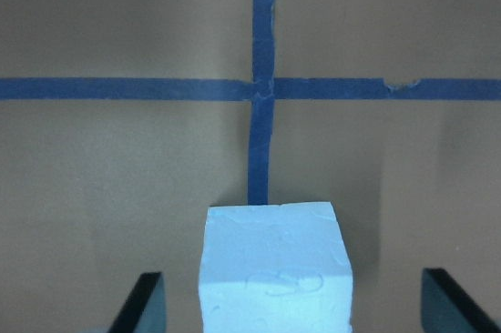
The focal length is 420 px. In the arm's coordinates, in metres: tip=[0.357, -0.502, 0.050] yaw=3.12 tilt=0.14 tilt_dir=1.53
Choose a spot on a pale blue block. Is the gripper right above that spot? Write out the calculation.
Pale blue block: pixel (276, 284)
Going straight down, the gripper lands at: (289, 279)
Gap right in the image ≈ -0.005 m
Gap up in the image ≈ 0.002 m
Image right, in the arm's axes = (cos(yaw), sin(yaw)) = (cos(3.12), sin(3.12)) = (-1.000, 0.022)
Image up, in the arm's axes = (-sin(yaw), cos(yaw)) = (-0.022, -1.000)
Move = gap right * image right + gap up * image up = -0.005 * (-1.000, 0.022) + 0.002 * (-0.022, -1.000) = (0.005, -0.002) m
New position = tip + move = (0.357, -0.502) + (0.005, -0.002) = (0.362, -0.504) m
Distance to move = sqrt(0.005^2 + (-0.002)^2) = 0.005 m
Lined up (within 0.02 m)? 0.005 < 0.02, so yes
